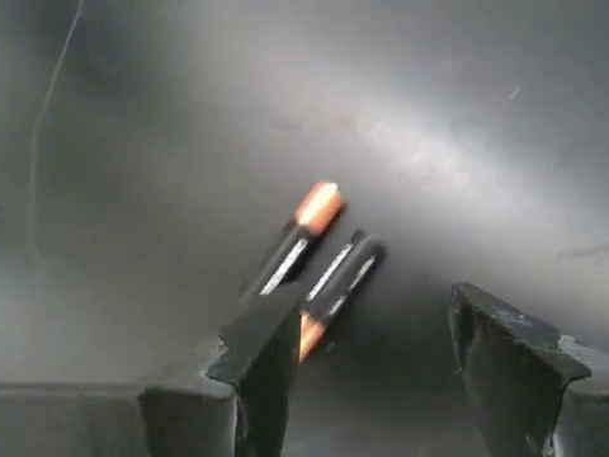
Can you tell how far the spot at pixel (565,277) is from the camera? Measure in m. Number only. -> 0.114
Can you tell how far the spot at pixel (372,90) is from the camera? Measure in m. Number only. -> 0.131
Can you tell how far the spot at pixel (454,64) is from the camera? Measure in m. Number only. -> 0.127
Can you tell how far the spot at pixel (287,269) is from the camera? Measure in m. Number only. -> 0.126
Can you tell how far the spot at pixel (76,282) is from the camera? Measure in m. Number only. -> 0.148
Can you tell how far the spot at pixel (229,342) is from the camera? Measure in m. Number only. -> 0.073
